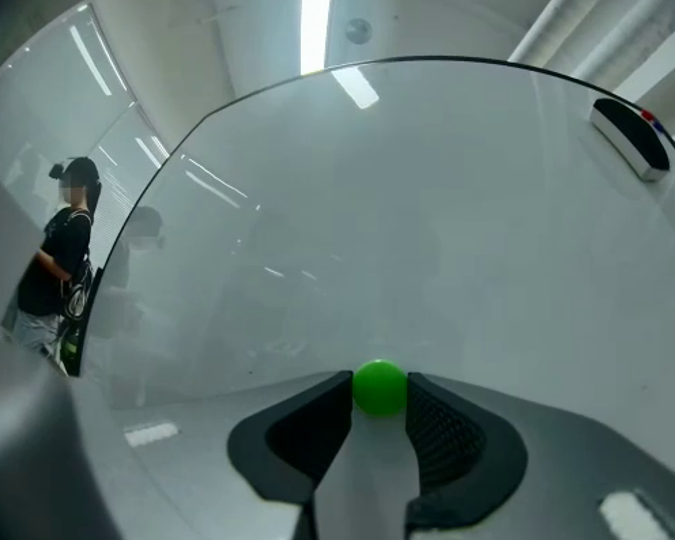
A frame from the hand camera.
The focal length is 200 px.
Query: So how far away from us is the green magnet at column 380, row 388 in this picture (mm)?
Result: 102
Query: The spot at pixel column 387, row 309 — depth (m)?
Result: 0.117
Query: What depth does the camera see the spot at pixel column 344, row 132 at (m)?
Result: 0.205
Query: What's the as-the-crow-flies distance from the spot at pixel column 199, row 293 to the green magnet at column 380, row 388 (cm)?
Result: 18.6
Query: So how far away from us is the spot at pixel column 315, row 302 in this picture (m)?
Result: 0.137
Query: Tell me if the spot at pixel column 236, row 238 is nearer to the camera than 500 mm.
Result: Yes.
